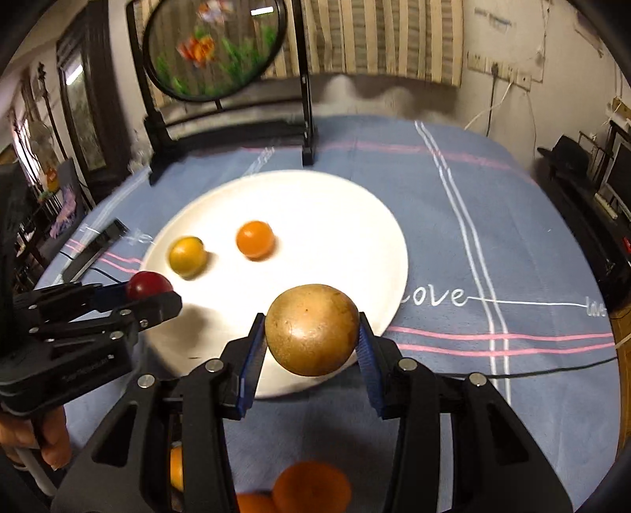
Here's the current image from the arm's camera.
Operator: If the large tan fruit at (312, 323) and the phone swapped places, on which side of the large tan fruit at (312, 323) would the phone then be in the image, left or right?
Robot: right
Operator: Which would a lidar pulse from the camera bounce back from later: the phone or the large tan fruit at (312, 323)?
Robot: the phone
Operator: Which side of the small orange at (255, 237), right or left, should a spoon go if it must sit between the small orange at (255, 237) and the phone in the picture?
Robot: left
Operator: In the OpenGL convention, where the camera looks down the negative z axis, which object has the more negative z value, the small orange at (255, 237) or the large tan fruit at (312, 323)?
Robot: the small orange
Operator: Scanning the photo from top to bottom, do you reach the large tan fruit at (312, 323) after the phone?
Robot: yes
